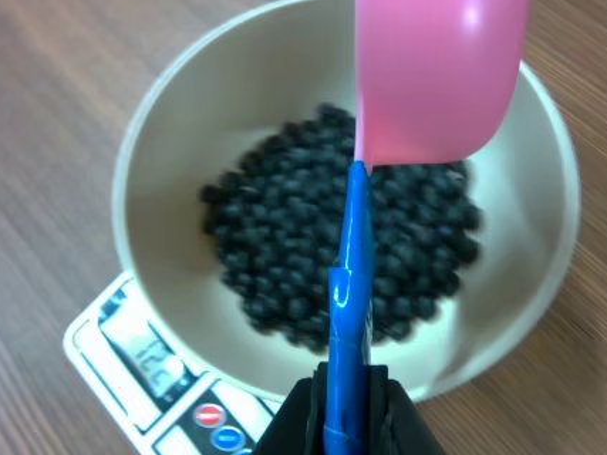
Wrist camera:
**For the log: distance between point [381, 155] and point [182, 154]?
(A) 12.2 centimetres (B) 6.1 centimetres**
A

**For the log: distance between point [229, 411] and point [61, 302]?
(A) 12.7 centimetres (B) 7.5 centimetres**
A

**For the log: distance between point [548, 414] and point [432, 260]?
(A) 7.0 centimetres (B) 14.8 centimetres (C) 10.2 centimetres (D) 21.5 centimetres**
C

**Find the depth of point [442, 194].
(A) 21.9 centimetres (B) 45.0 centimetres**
A

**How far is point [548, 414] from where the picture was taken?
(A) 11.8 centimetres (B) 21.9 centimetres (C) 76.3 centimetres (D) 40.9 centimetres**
B

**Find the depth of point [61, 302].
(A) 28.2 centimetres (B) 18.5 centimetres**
A

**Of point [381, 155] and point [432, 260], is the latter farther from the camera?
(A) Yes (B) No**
A

